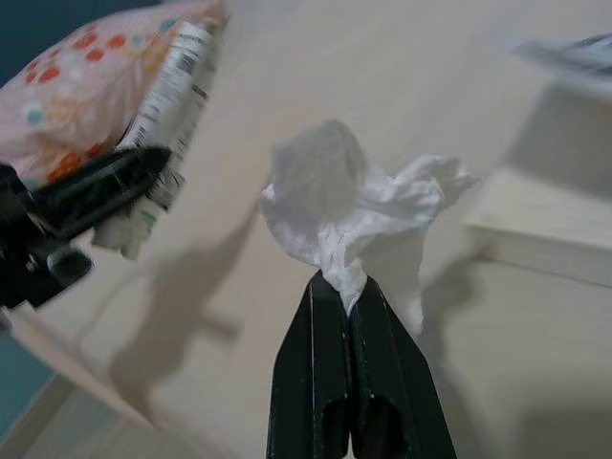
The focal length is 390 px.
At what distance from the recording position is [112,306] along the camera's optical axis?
299mm

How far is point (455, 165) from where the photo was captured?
0.361 ft

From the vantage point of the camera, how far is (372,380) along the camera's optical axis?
65 millimetres

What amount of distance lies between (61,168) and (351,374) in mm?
657

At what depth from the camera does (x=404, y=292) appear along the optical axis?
11.5 centimetres

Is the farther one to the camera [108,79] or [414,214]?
[108,79]

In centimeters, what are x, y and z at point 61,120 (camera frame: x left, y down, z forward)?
(38.5, -16.5, 60.6)

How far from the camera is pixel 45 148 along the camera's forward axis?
1.946 ft

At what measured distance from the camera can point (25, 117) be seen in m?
0.597

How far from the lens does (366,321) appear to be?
0.075 metres

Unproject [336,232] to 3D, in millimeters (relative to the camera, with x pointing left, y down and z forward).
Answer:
(-8, 2, 101)

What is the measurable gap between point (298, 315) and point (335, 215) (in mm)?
33

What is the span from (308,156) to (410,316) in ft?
0.193

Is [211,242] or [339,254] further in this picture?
[211,242]

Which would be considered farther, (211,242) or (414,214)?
(211,242)

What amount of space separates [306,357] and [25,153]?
68.8 centimetres

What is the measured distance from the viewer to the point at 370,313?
7.8cm

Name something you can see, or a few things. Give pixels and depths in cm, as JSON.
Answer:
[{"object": "crumpled tissue", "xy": [359, 205], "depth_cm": 10.5}]
